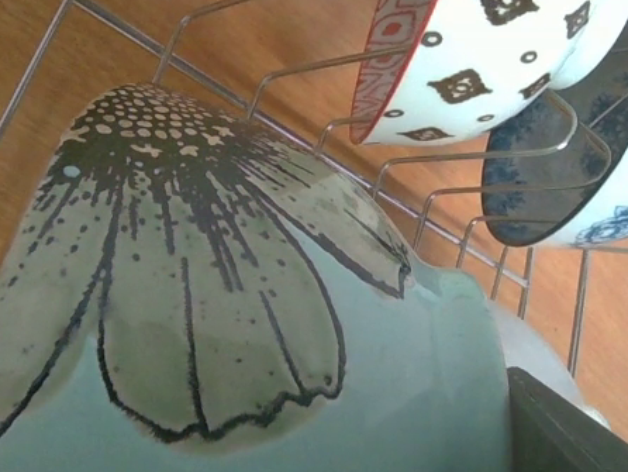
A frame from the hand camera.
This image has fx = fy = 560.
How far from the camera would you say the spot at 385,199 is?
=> Somewhere near 25cm.
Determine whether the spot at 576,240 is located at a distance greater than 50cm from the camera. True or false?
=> false
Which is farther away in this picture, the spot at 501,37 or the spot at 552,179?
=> The spot at 552,179 is further.
